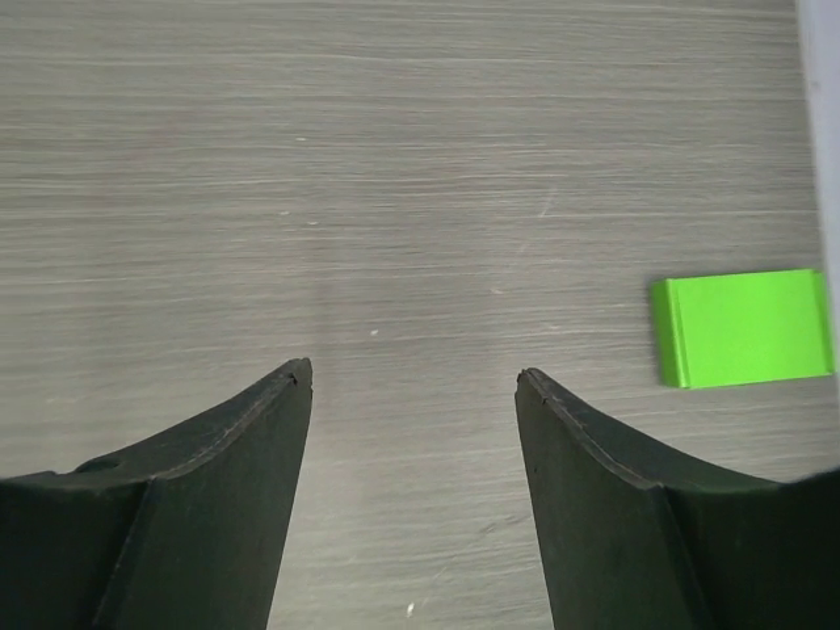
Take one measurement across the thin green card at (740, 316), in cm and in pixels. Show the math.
Physical span ≈ 8.0 cm
Edge pixels: (737, 274), (747, 381)
Span in the image = √((747 − 737)² + (381 − 274)²) = 107 px
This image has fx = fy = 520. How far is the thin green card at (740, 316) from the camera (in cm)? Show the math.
Depth = focal length × physical span / span in the image = 520 × 8.0 / 107 = 38.9 cm
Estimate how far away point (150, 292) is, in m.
0.356
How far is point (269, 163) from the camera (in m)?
0.375
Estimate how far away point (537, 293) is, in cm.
38.7
